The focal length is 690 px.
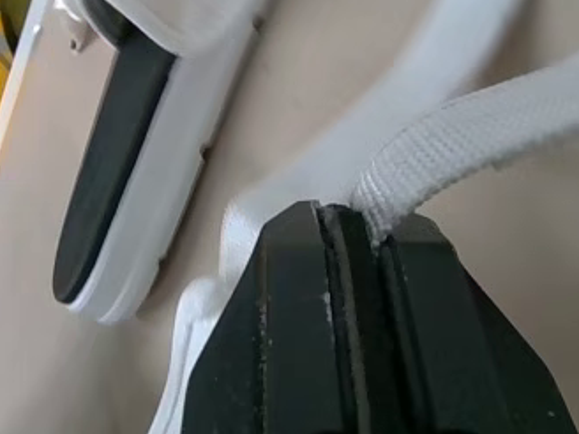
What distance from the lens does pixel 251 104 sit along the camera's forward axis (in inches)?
9.83

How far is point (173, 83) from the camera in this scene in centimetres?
24.2

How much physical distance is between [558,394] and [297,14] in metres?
0.194

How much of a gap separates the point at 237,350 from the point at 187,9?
0.618 ft

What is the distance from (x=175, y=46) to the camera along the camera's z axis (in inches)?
9.19

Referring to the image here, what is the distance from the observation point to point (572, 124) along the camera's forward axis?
0.245 feet

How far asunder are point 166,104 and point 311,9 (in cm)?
6.1

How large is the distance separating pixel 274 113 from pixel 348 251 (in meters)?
0.165

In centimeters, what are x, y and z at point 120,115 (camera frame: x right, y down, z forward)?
(-6.6, -4.0, 26.5)

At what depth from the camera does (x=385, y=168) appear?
80 millimetres

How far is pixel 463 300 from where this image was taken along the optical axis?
69mm

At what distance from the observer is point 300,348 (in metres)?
0.063

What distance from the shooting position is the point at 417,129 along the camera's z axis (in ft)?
0.266

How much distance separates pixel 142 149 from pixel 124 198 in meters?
0.019

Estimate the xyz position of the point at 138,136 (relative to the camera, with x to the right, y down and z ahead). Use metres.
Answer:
(-0.054, -0.029, 0.245)

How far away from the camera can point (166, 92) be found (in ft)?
0.794

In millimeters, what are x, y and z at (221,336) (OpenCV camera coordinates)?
(-7, 11, 67)
